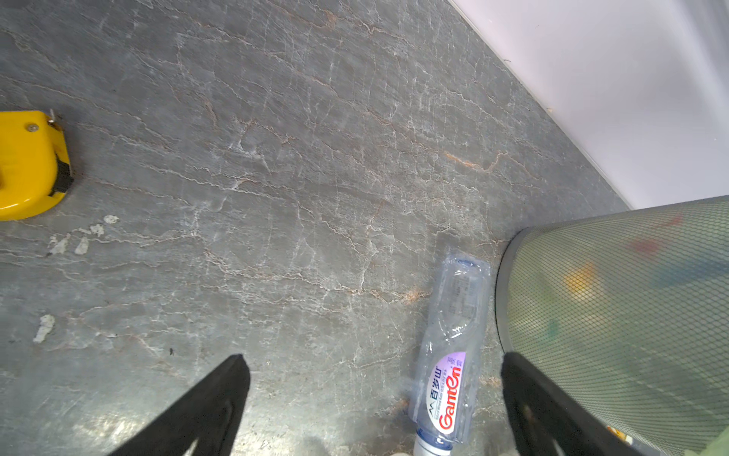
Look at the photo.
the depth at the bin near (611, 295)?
Somewhere near 23.8 cm.
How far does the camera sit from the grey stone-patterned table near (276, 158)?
Maybe 22.7 cm.
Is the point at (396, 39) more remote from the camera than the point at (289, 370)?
yes
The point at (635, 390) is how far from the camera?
I'd say 21.5 cm.
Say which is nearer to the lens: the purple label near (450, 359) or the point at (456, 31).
Going with the purple label near (450, 359).
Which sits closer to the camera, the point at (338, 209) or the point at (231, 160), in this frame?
the point at (231, 160)
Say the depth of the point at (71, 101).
Somewhere near 17.0 cm.
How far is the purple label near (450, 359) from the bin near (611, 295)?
Roughly 16.0 cm.
